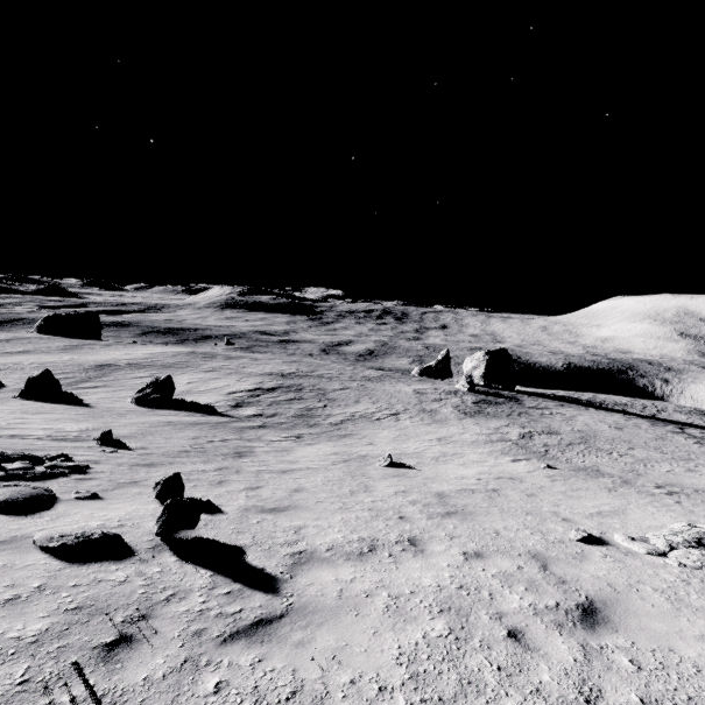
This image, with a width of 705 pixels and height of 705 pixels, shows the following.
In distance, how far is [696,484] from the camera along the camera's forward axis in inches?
542

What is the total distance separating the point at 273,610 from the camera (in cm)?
446

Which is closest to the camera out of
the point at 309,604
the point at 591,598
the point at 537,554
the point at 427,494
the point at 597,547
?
the point at 309,604

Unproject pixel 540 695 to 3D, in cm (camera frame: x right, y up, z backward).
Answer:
(168, -308, -339)

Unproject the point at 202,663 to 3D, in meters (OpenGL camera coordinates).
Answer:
(-1.38, -2.86, -3.46)

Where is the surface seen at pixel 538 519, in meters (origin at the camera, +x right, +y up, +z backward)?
(4.51, -4.07, -9.11)

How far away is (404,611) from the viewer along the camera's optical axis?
462 cm

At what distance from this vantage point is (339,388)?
3819 centimetres

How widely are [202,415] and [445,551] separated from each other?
69.2ft

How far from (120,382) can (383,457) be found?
102ft

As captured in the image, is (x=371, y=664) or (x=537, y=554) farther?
(x=537, y=554)

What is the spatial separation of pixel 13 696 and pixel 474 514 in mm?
8503

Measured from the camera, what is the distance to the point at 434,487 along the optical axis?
38.3 feet

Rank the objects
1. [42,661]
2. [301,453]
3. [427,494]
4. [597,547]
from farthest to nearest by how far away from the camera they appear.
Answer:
[301,453] → [427,494] → [597,547] → [42,661]

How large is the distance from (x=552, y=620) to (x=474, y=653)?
55.3 inches

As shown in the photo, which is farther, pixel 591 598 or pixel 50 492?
pixel 50 492

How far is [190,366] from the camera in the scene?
4582cm

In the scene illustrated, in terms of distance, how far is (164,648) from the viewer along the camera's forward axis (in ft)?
11.8

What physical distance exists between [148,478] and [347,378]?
119ft

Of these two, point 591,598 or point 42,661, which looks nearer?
point 42,661

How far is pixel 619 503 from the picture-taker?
10.8 m

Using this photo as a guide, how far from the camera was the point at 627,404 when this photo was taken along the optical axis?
55.4 metres

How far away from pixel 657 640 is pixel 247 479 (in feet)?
30.6
